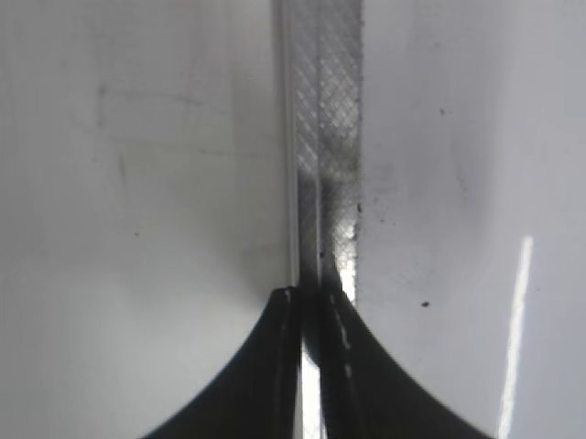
Q: Need depth of the spot at pixel [95, 103] from the camera. Measure in cm. Leave out the unit.
A: 10.9
Q: Given the spot at pixel [436, 155] and the spot at pixel [263, 337], return the one farther from the camera.
A: spot at pixel [436, 155]
Q: Quick one: depth of the spot at pixel [48, 420], in cm? Leave out the unit.
A: 13.2
Q: How far from the camera would you say the spot at pixel [156, 63] is, in cm? Leave out the unit.
A: 10.8
Q: Estimate how far from the lens the spot at pixel [287, 240] is. Measure in cm. Leave out the unit.
A: 12.5
Q: Please tell me the depth of the spot at pixel [356, 79] as seen from the camera. Measure in cm. Leave out the unit.
A: 11.0
Q: If you measured straight from the spot at pixel [263, 337] to the spot at pixel [156, 63] with a ruler, what would you get, in cm? Leave out the unit.
A: 6.8
